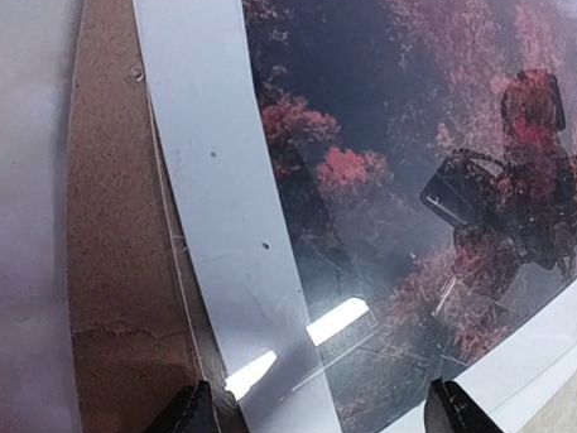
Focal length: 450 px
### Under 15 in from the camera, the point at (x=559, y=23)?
Yep

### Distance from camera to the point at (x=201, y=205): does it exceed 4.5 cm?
Yep

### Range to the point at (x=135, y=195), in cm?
9.6 cm

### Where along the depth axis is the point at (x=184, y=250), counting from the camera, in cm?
10.1 cm

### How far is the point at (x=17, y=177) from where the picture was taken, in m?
0.083 m

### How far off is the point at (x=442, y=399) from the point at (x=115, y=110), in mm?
94 mm

